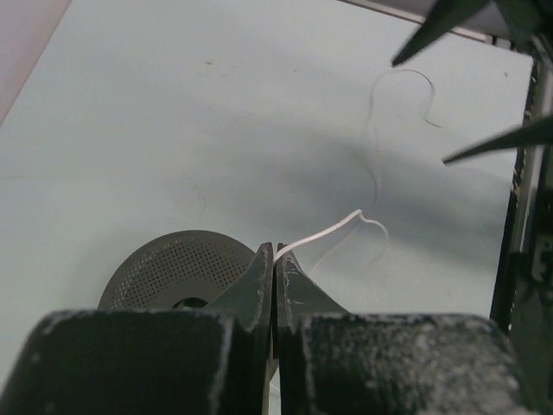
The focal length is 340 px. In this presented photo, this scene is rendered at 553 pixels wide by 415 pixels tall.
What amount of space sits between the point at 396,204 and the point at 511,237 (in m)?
0.160

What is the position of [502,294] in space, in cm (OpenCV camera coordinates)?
(28.8, 10.9, 43.1)

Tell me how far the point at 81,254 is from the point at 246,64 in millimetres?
347

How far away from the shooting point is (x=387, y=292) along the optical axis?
428mm

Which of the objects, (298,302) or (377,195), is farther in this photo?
(377,195)

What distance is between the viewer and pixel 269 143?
46.9 cm

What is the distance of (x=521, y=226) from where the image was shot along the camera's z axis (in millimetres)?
449

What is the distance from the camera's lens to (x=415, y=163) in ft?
1.537

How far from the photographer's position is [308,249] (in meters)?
0.437

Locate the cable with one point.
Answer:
(322, 233)

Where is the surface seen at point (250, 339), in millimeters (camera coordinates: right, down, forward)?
(-4, 17, 44)

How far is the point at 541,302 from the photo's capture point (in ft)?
1.392

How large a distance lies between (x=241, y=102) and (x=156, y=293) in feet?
0.928

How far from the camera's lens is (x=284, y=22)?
51.4cm

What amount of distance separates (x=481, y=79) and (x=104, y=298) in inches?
23.17

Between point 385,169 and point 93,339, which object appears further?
point 385,169

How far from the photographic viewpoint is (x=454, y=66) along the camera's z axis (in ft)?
1.661

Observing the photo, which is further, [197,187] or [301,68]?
[301,68]
